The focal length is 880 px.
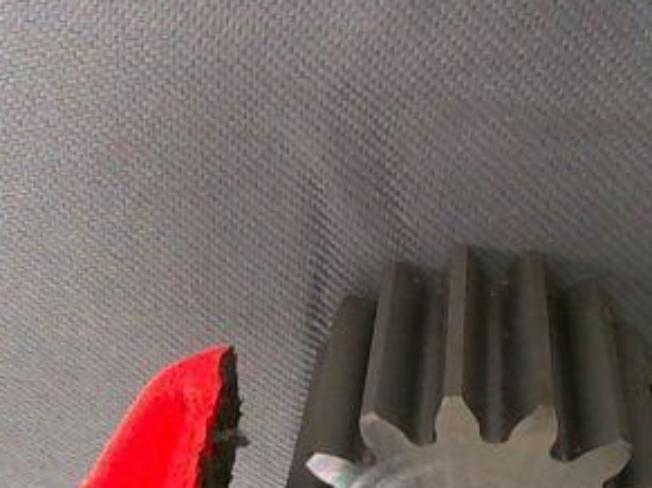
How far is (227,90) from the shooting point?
0.098 meters

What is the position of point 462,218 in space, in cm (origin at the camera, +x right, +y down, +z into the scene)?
(1.6, -0.3, 10.3)

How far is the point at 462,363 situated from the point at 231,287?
40 mm

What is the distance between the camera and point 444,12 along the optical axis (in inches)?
3.51

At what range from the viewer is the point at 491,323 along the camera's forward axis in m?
0.093

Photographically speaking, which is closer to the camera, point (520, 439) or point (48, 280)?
point (520, 439)

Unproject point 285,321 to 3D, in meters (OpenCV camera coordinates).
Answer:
(-0.005, 0.010, 0.116)

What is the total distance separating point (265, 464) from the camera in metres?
0.133

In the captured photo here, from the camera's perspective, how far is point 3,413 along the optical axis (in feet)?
0.445

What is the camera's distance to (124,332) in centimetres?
12.2

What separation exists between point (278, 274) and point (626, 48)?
0.164 ft

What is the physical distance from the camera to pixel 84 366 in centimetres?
12.7

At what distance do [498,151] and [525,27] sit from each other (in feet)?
0.048

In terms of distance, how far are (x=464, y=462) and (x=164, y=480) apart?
28 mm

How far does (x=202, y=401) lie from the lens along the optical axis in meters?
0.083

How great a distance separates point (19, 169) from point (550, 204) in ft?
0.211

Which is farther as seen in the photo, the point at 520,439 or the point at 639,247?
the point at 639,247

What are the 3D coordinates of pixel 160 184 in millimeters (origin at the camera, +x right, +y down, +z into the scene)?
(-20, -7, 107)

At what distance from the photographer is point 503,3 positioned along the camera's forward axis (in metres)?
0.088
